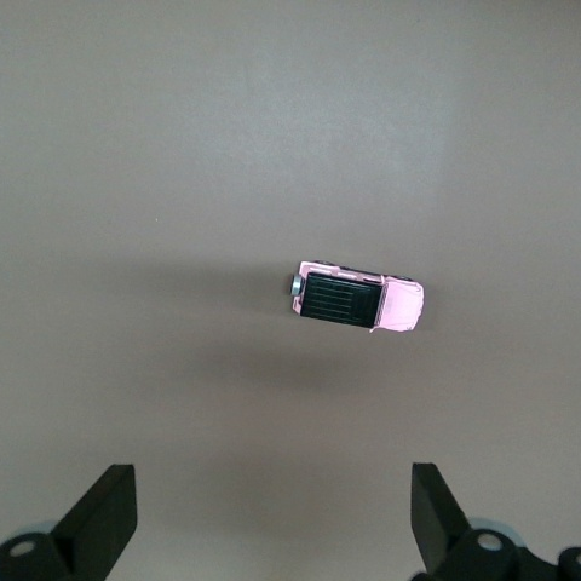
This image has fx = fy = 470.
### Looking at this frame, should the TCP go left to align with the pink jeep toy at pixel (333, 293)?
no

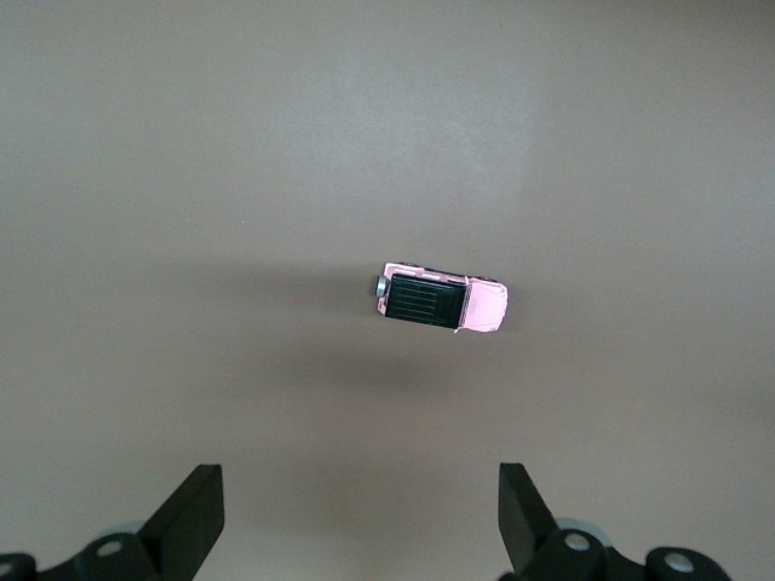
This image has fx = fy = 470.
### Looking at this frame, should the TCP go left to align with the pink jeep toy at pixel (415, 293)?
no

